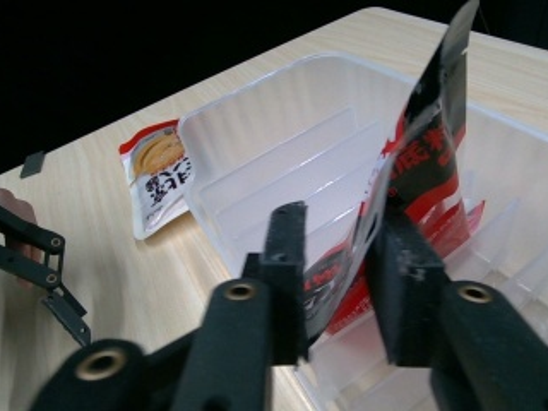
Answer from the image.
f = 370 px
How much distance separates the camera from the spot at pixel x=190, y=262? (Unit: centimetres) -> 28.2 centimeters.
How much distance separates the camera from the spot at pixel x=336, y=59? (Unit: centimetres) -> 25.7 centimeters.
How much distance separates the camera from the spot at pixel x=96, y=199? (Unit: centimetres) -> 37.0 centimeters.
